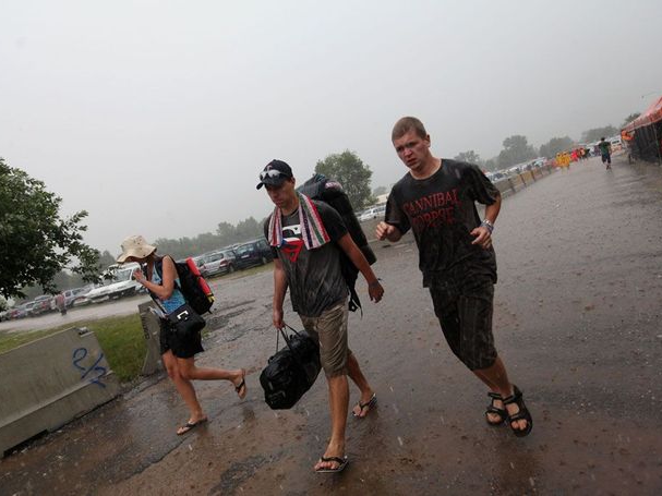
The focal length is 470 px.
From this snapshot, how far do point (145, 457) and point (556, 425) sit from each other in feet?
11.2

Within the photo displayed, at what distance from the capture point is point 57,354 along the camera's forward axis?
5606mm

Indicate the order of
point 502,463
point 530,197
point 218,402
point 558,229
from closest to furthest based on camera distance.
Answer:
1. point 502,463
2. point 218,402
3. point 558,229
4. point 530,197

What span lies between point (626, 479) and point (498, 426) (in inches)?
33.5

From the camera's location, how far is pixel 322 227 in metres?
3.29

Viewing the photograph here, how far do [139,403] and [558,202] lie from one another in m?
13.9

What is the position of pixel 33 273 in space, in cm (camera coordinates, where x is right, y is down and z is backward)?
(-655, 55, -1031)

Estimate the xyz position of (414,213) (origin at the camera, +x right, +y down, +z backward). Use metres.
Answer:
(0.56, -0.23, -3.10)

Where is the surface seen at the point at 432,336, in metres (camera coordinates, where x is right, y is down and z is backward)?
(1.19, 1.04, -5.51)

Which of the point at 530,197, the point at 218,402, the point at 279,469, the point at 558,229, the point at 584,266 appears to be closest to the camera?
the point at 279,469

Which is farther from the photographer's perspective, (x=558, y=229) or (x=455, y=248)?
(x=558, y=229)

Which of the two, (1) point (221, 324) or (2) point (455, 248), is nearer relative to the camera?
(2) point (455, 248)

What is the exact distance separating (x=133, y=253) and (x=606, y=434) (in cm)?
379

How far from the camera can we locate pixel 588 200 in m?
13.6

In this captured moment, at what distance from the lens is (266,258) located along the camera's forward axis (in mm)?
27480

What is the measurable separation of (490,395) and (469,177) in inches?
60.2

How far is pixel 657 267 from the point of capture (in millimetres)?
5688

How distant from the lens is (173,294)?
13.7 ft

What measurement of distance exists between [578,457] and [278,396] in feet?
6.29

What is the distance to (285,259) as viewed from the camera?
3.47m

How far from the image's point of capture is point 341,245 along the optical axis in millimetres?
3346

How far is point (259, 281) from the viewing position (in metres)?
17.6

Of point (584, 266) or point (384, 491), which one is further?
point (584, 266)
